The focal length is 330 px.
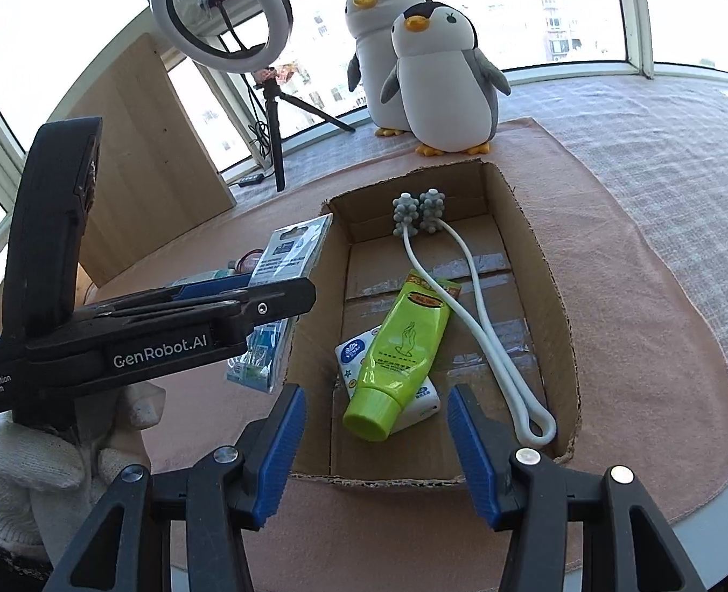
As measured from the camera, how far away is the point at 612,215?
0.843ft

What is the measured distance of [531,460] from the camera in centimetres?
6.9

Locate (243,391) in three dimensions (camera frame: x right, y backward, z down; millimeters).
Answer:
(-119, -301, 93)

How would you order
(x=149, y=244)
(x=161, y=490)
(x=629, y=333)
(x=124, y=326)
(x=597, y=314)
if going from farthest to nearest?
(x=149, y=244) → (x=597, y=314) → (x=629, y=333) → (x=124, y=326) → (x=161, y=490)

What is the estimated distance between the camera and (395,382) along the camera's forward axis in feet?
0.61

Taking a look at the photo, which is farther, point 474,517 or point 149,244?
point 149,244

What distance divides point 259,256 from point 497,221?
0.29 metres

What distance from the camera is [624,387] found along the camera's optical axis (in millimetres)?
172

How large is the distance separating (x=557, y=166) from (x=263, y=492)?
0.42m

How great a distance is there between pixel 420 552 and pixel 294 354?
160 mm

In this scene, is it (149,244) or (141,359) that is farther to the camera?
(149,244)

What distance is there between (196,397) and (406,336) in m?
0.25

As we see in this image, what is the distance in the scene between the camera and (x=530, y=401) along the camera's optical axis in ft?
0.58

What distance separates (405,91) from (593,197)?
26.4 cm

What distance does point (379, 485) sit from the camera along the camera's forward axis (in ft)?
0.47

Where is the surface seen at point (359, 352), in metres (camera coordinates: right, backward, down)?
(-0.003, -0.234, 0.040)

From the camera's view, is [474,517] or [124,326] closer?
[124,326]

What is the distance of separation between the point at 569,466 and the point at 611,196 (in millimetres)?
277

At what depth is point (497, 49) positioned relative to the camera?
520mm

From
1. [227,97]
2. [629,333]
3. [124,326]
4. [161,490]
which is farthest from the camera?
[227,97]

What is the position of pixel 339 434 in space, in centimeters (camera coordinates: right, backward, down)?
(-1.9, -23.2, 10.3)

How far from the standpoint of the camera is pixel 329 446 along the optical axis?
226 mm

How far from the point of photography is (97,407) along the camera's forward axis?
0.10m
